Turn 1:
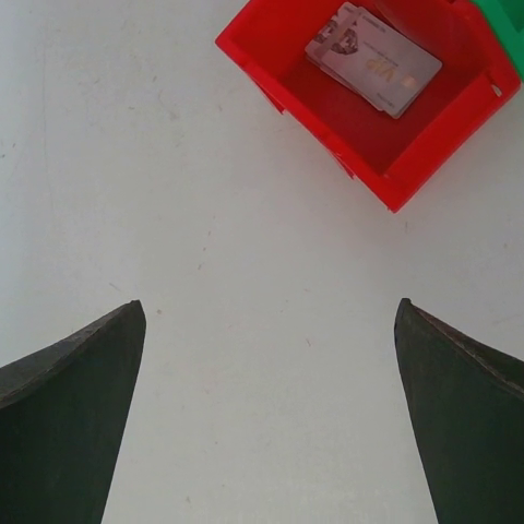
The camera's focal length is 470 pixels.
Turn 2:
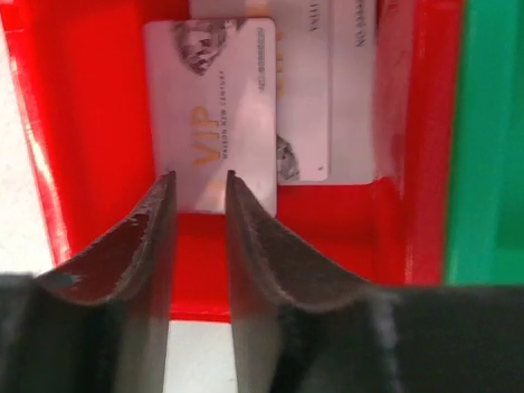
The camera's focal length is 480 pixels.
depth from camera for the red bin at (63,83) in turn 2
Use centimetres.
14.8
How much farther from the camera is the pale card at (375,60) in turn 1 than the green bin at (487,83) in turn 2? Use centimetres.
26.3
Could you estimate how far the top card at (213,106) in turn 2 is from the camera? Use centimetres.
20.4
